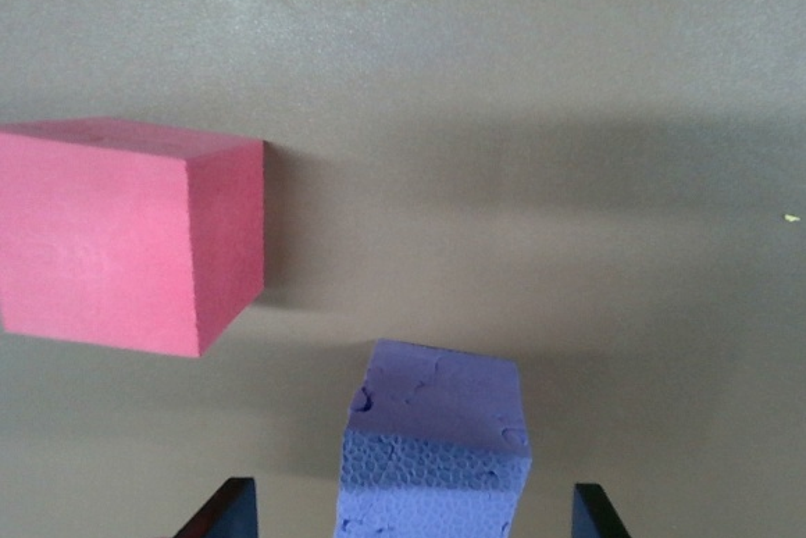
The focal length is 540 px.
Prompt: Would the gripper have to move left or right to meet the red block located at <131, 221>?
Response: left

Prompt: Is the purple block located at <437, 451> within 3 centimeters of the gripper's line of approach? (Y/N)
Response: Y

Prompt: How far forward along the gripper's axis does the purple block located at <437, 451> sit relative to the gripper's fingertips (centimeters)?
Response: 0.7

